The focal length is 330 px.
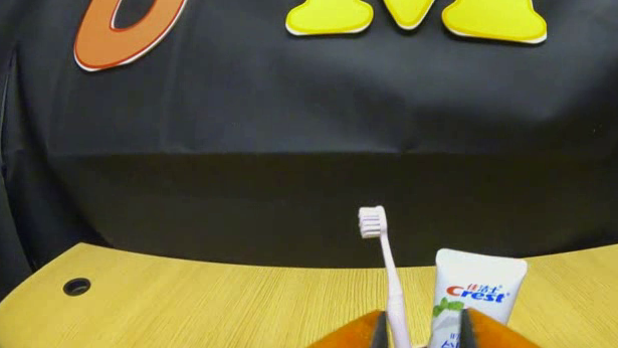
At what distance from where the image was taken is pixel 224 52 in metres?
0.39

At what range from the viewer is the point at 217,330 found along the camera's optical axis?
11.62 inches

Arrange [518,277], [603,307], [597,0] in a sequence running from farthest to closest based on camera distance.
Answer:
1. [597,0]
2. [603,307]
3. [518,277]

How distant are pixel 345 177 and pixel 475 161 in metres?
0.17

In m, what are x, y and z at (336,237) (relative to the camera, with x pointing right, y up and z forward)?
(0.033, -0.094, 0.411)

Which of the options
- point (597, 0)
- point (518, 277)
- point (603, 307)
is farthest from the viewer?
point (597, 0)

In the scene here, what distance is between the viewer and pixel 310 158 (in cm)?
39.2

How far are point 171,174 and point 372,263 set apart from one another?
317mm

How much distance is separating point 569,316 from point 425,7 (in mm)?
443

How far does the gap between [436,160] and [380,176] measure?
0.07 m

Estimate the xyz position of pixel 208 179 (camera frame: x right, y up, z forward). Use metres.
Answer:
(-0.141, -0.007, 0.425)

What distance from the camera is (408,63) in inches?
13.66

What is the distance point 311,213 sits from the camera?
409 mm

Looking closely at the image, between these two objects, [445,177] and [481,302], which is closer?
[481,302]

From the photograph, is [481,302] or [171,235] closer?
[481,302]

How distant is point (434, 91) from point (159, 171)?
397 millimetres

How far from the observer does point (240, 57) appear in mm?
389

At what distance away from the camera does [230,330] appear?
295 mm

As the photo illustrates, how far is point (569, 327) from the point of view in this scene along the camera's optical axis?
197mm

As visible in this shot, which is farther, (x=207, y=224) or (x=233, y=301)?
(x=207, y=224)

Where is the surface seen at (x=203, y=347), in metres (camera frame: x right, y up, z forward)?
(-0.126, -0.187, 0.267)

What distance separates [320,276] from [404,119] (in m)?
0.25

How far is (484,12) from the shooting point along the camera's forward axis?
0.31m
